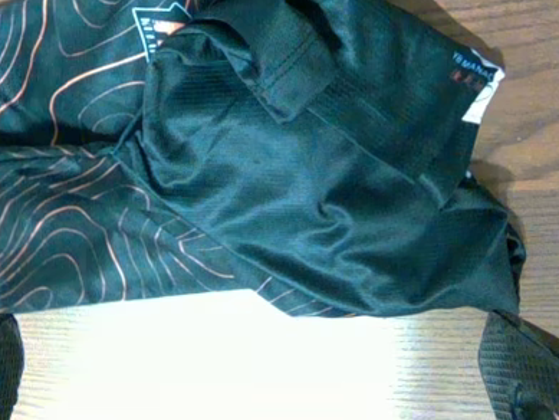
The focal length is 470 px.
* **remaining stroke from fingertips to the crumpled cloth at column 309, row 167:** 12.4 cm
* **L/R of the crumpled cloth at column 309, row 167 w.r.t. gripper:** right
